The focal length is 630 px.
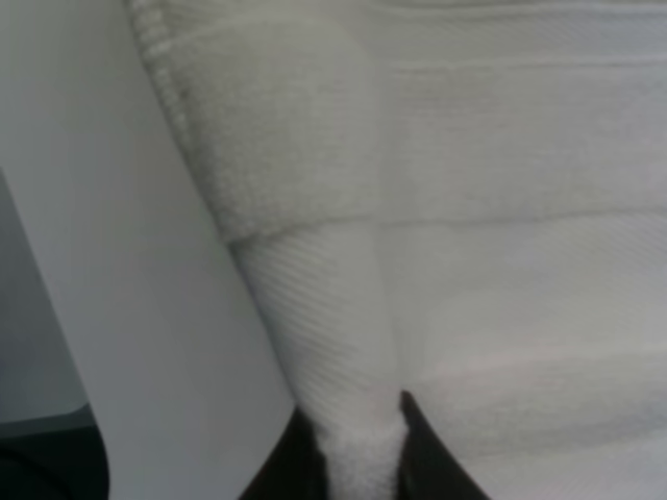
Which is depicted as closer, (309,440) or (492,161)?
(309,440)

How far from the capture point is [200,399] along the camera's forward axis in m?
0.193

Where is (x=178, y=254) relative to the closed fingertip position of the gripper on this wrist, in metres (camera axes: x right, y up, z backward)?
(-0.049, 0.031, -0.060)

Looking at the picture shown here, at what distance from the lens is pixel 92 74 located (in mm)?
169

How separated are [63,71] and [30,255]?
0.057 m

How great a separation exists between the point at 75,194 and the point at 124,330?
4.3cm

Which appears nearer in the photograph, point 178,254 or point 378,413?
point 378,413

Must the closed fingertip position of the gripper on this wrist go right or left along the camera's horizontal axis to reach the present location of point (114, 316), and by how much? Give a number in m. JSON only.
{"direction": "left", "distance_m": 0.070}

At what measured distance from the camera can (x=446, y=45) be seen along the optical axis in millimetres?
160

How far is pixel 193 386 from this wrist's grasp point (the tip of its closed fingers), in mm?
87

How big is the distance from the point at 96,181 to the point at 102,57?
3.4 centimetres

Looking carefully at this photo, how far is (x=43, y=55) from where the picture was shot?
170 millimetres

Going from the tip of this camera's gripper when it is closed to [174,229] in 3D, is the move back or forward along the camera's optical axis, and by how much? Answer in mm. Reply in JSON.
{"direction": "forward", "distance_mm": 58}

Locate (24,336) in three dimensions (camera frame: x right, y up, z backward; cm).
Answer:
(-9.8, -2.6, -20.2)

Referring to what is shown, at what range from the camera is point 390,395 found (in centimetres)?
10.3

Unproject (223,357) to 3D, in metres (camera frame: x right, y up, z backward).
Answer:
(-0.032, -0.031, -0.187)

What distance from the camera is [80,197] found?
0.593 ft

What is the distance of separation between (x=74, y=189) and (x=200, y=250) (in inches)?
1.58

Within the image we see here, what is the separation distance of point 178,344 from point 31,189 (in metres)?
0.062

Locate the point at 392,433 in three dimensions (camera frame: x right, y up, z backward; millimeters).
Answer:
(9, -28, -98)

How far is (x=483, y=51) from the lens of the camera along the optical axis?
0.533 ft

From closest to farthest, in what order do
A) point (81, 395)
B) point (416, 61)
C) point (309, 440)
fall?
point (309, 440) → point (416, 61) → point (81, 395)

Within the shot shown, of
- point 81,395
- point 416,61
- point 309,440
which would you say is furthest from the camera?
point 81,395

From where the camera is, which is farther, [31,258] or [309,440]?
[31,258]

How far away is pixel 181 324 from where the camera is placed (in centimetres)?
18.6

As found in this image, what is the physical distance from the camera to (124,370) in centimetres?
19.6
